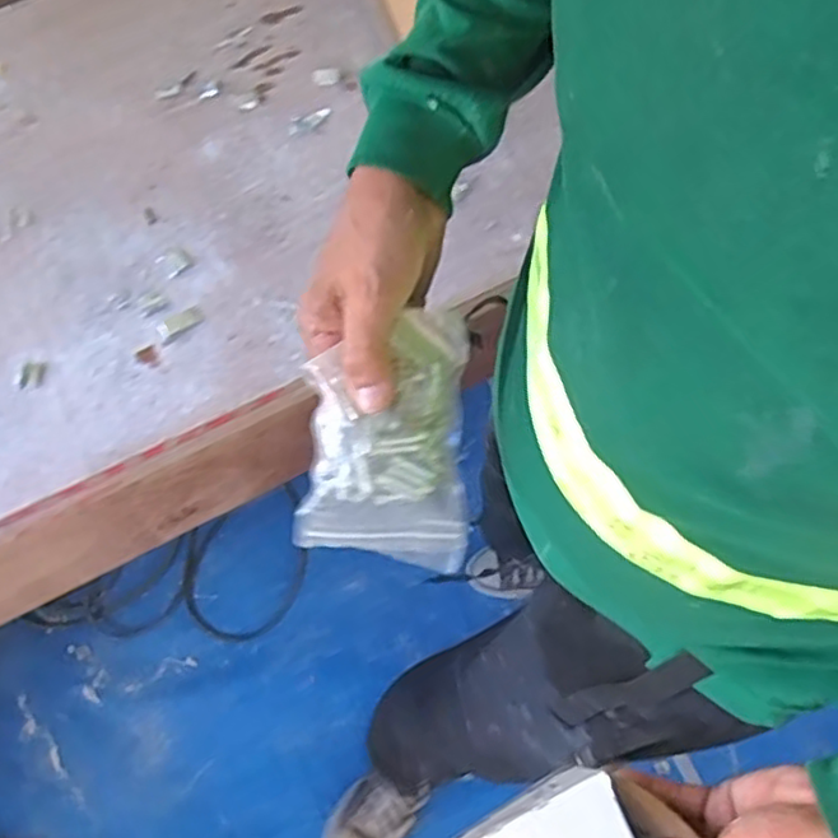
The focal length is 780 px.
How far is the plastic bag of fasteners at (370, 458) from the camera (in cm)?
44.3
